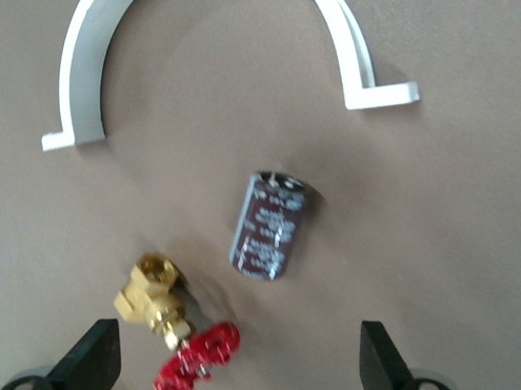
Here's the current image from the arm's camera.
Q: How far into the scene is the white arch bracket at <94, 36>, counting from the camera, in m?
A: 0.215 meters
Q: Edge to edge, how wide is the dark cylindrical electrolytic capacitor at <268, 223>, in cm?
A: 2.8 centimeters
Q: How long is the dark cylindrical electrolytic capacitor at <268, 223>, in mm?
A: 52 millimeters
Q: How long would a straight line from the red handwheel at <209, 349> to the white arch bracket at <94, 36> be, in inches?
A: 6.9 inches
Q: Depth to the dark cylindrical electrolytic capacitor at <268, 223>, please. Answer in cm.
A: 18.7 centimeters
